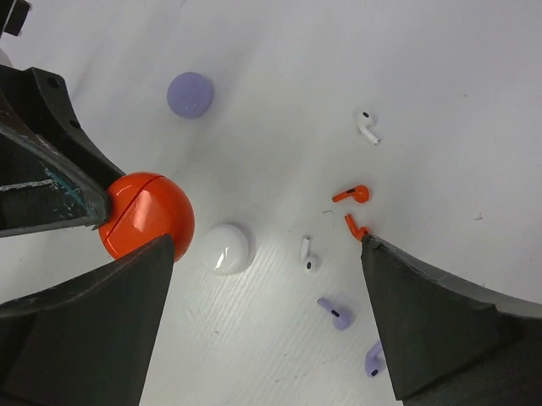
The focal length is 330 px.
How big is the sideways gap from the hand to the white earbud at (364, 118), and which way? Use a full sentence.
The off-center distance of the white earbud at (364, 118) from the gripper centerline is 86 mm to the right.
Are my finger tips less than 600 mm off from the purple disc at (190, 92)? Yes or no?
yes
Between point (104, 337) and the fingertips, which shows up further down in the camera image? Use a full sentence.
Point (104, 337) is further down in the camera image.
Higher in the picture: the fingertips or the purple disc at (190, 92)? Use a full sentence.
In the picture, the purple disc at (190, 92) appears higher than the fingertips.
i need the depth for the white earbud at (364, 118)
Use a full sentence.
Measured from the camera, the white earbud at (364, 118) is 296 mm away.
